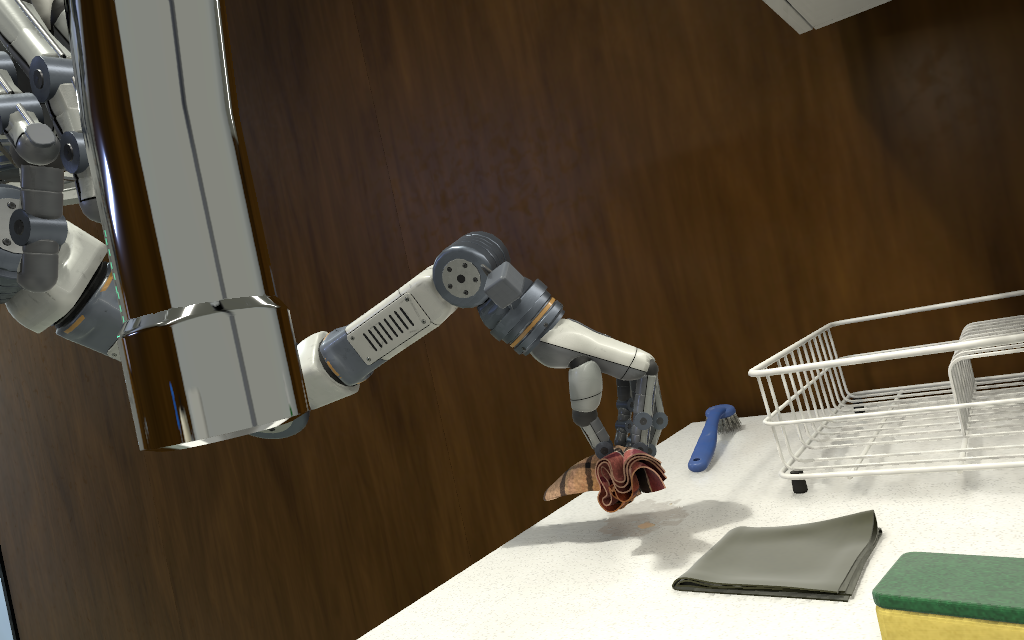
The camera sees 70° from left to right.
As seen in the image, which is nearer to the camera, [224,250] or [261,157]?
[224,250]

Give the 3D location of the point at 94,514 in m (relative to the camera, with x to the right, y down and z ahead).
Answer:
(-1.350, 0.629, 2.370)

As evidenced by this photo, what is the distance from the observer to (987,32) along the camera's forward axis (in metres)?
0.927

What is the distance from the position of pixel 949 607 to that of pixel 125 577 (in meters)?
2.500

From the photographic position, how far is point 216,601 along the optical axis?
203.6 centimetres

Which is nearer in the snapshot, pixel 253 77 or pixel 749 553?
pixel 749 553

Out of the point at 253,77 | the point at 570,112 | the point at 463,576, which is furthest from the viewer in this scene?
the point at 253,77

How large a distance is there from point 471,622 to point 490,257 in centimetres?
29.4

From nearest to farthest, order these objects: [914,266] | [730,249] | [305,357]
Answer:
[305,357]
[914,266]
[730,249]

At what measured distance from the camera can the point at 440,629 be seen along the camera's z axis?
21.84 inches

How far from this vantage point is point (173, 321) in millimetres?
103

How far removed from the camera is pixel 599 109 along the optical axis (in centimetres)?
123.3

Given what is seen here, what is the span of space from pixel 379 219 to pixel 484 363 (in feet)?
1.270

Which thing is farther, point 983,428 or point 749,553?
point 983,428

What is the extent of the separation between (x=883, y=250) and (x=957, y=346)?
1.566ft

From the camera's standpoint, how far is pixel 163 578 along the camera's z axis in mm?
2178

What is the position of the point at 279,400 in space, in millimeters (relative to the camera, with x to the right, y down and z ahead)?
(-35, 12, 109)

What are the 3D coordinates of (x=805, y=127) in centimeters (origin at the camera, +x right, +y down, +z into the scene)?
(42.4, -27.8, 105.8)

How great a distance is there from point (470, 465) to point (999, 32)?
1.104 m

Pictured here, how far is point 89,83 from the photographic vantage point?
106mm

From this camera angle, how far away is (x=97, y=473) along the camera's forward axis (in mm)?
2329

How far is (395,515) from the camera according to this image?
1.609 meters

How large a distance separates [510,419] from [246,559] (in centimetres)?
98.0
